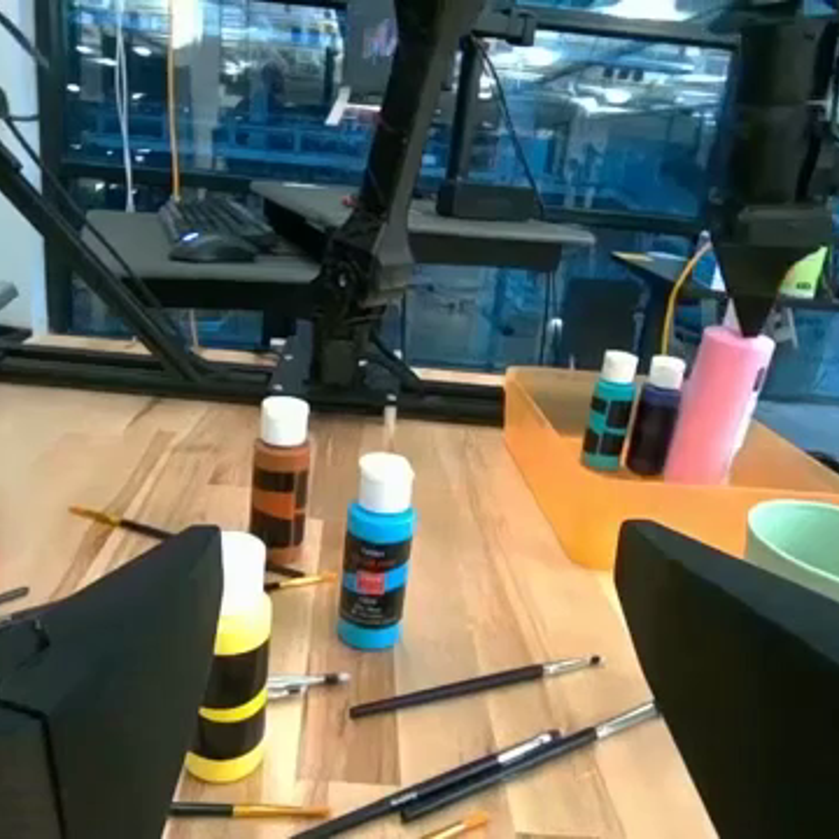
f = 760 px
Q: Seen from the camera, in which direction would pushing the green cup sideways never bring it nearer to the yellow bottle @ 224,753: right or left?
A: right
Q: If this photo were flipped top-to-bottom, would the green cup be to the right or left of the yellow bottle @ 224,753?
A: right
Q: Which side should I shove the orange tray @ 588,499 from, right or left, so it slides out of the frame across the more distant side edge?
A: right
